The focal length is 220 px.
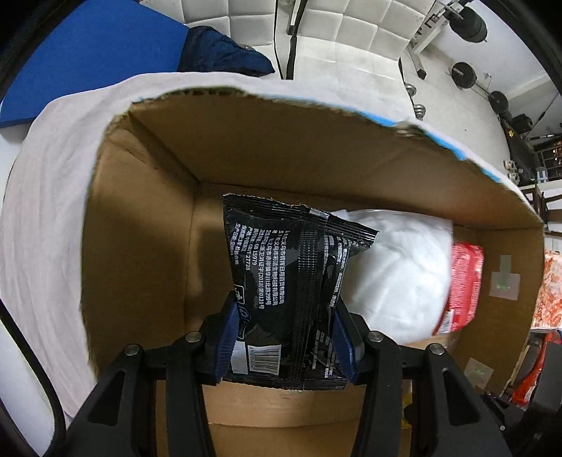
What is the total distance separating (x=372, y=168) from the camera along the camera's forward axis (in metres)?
0.098

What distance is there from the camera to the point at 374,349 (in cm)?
6.5

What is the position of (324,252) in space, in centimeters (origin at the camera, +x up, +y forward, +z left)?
(-0.6, 9.5, -1.8)

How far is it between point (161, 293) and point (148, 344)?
0.109 feet

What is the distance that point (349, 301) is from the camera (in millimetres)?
132

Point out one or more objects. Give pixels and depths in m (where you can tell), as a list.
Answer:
- white cloth (46, 210)
- orange packet (551, 288)
- blue mat (87, 59)
- open cardboard box (147, 225): 0.093 m
- black packet (291, 277): 0.095 m

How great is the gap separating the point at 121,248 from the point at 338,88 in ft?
2.145

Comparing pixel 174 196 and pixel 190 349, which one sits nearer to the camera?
pixel 190 349

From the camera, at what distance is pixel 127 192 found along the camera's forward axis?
0.073 m

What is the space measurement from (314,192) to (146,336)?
14.9cm

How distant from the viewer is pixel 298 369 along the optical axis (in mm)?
108

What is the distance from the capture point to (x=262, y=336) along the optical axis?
0.102 meters

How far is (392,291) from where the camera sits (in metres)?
0.120

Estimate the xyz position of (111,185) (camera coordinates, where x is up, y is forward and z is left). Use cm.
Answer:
(2.0, 6.1, 6.5)

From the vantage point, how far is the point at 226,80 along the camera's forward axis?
5.0 cm

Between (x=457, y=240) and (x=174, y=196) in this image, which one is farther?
(x=457, y=240)

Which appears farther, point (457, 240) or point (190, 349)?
point (457, 240)

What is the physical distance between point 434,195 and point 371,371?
0.118 m
